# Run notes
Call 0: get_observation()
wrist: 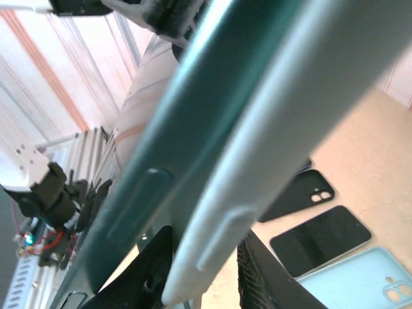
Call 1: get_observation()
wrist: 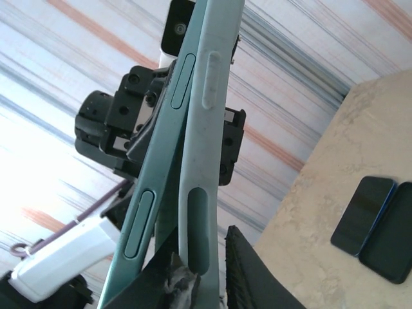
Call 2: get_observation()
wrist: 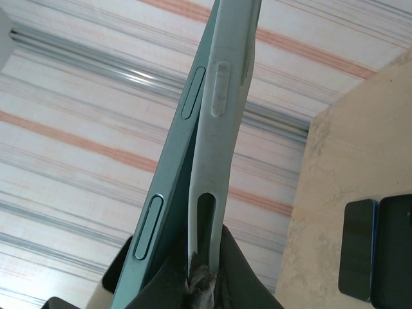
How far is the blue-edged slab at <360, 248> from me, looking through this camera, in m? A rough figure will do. 0.38
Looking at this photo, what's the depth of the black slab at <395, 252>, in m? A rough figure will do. 0.33
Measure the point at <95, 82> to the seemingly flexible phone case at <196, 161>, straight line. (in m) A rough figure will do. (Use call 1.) 0.73
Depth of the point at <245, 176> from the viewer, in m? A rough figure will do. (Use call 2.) 0.76
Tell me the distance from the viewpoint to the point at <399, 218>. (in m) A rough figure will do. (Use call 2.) 0.34
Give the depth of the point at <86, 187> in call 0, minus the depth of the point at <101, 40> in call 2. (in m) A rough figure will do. -0.11
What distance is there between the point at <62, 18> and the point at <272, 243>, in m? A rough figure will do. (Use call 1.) 0.82
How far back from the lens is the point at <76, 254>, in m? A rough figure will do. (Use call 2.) 0.66
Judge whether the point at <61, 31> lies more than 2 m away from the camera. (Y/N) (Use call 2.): N
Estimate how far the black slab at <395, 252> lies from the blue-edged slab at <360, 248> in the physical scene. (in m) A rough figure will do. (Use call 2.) 0.06
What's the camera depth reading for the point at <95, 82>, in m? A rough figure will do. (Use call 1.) 0.70
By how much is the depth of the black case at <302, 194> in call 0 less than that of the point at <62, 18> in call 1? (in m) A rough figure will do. 0.22
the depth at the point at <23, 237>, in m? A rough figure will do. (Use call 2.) 0.66
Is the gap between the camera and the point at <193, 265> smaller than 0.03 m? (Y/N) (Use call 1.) N
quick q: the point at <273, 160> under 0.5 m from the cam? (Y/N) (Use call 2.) N
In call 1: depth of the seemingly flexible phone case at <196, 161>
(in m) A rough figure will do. 0.07
